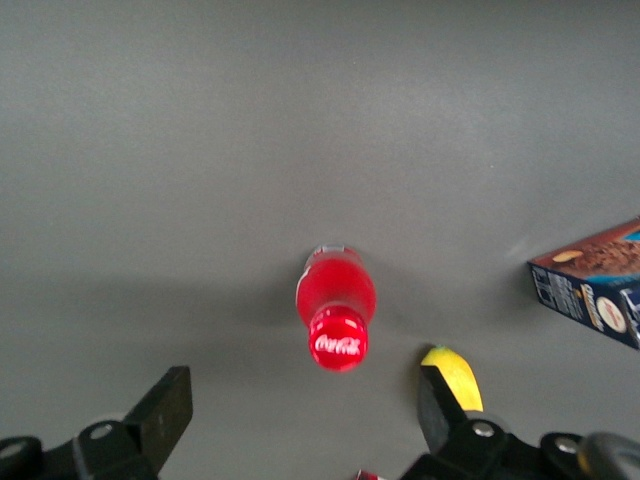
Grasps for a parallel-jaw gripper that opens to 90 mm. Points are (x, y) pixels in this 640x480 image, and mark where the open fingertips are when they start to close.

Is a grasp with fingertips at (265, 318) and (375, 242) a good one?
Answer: No

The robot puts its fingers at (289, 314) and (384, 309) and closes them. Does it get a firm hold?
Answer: Yes

